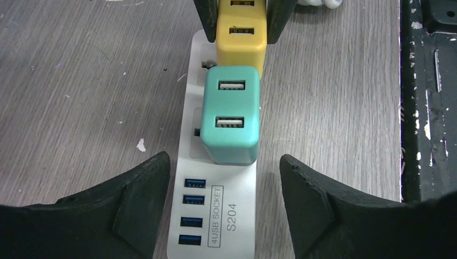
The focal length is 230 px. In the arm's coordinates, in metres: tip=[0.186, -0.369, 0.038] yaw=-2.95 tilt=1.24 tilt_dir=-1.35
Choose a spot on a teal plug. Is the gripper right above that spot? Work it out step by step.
Teal plug: pixel (230, 114)
Where the gripper would land: (224, 158)
Gap right in the image: about 0.007 m
Gap up in the image: about 0.006 m
Image right, in the arm's axes = (cos(yaw), sin(yaw)) = (cos(-2.95), sin(-2.95)) = (-0.982, -0.190)
Image up, in the arm's axes = (-sin(yaw), cos(yaw)) = (0.190, -0.982)
Move = gap right * image right + gap up * image up = 0.007 * (-0.982, -0.190) + 0.006 * (0.190, -0.982) = (-0.006, -0.007) m
Target = tip + move = (0.186, -0.369) + (-0.006, -0.007) = (0.180, -0.376) m
Length of the move = sqrt((-0.006)^2 + (-0.007)^2) = 0.009 m
Lined up (within 0.02 m)? 0.009 < 0.02, so yes
